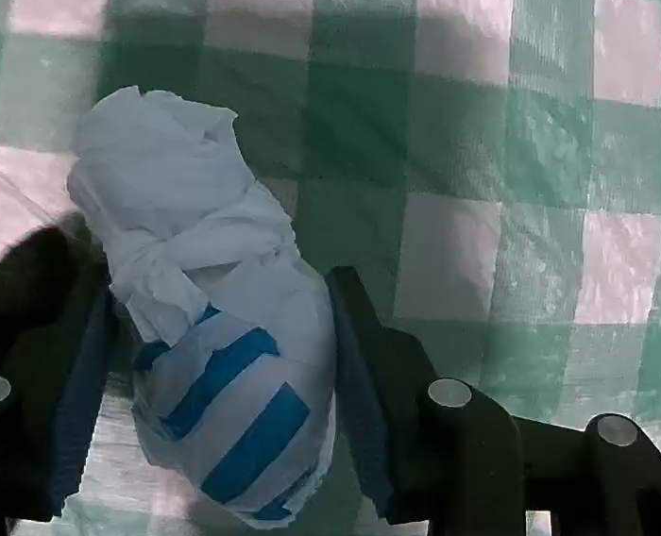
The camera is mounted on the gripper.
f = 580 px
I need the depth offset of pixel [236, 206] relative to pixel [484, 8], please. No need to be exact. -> -5 centimeters
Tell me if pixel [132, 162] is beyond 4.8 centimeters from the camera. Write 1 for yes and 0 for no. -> 1
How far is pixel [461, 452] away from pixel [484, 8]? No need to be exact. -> 13 centimeters
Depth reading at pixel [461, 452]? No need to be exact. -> 7 centimeters
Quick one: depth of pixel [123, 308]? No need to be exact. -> 11 centimeters
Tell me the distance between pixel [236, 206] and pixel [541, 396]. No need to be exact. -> 12 centimeters
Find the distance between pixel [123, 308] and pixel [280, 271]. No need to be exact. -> 3 centimeters
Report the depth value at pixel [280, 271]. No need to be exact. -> 11 centimeters
